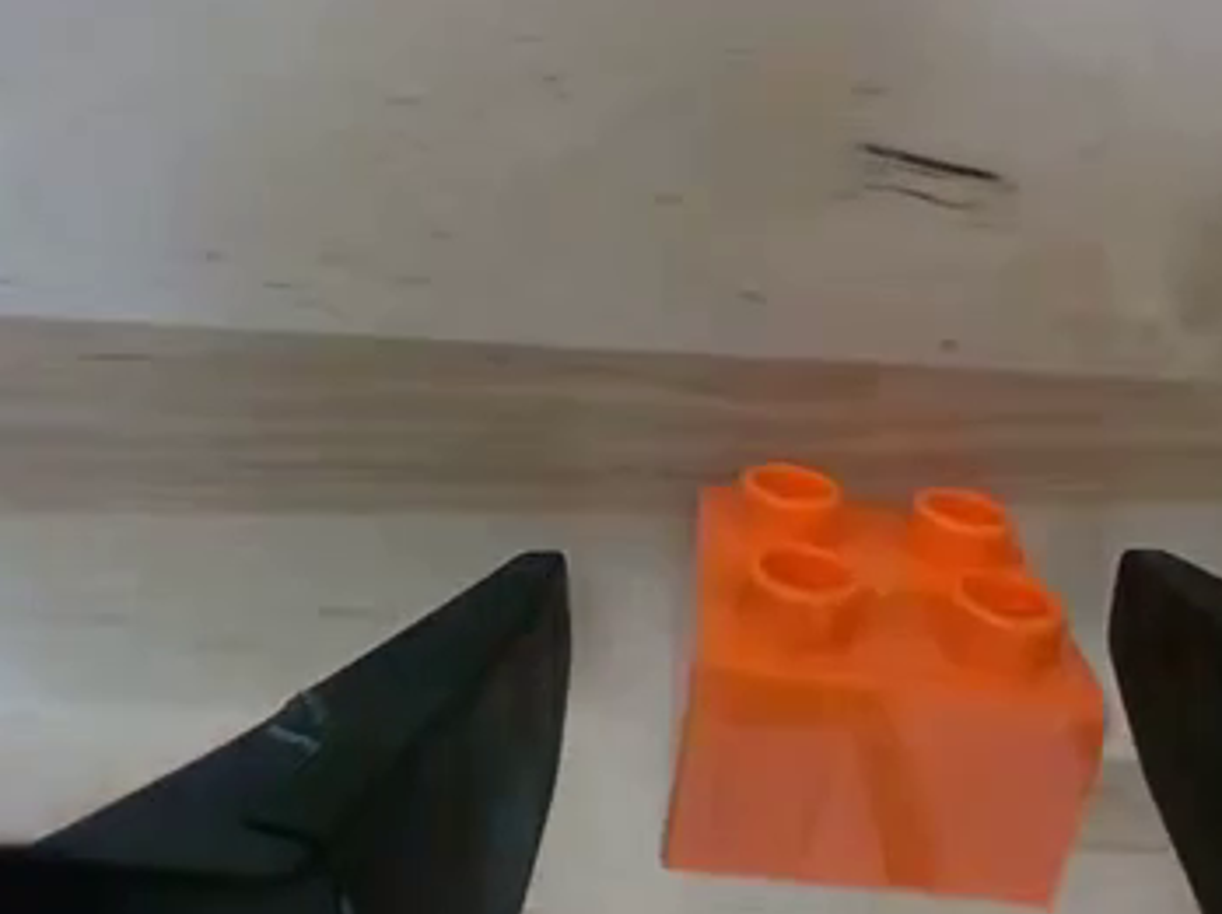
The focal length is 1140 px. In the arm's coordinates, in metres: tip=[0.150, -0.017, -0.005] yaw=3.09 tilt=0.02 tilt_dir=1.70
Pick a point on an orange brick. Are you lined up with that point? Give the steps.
Orange brick: at (887, 684)
Where the gripper would land: (873, 613)
Gap right in the picture ~ -0.001 m
Gap up in the picture ~ 0.009 m (measured in the arm's xy plane; from this camera angle, the point appears below the landing spot)
Picture right, in the arm's axes = (cos(yaw), sin(yaw)) = (cos(3.09), sin(3.09)) = (-0.999, 0.052)
Picture up, in the arm's axes = (-sin(yaw), cos(yaw)) = (-0.052, -0.999)
Move = gap right * picture right + gap up * picture up = -0.001 * (-0.999, 0.052) + 0.009 * (-0.052, -0.999) = (0.001, -0.009) m
Goal = tip + move = (0.150, -0.017) + (0.001, -0.009) = (0.151, -0.026) m
Distance to move = sqrt(0.001**2 + (-0.009)**2) = 0.009 m
Lined up (within 0.02 m)? 0.009 < 0.02, so yes
